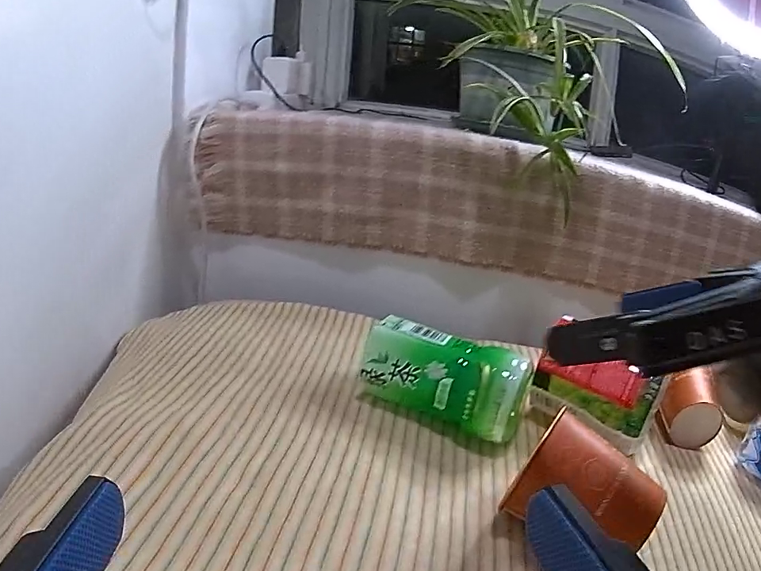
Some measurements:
Before I do anything, I need to know how wide the green bottle is.
A. 3.4 centimetres B. 5.8 centimetres
B
What is the true 3D distance from the green bottle @ column 421, row 369 to the orange cup @ column 575, row 458?
A. 7.7 centimetres B. 12.9 centimetres
B
Which one is farther, camera-wise: the orange cup @ column 575, row 458 or the plant @ column 509, row 17?
A. the plant B. the orange cup
A
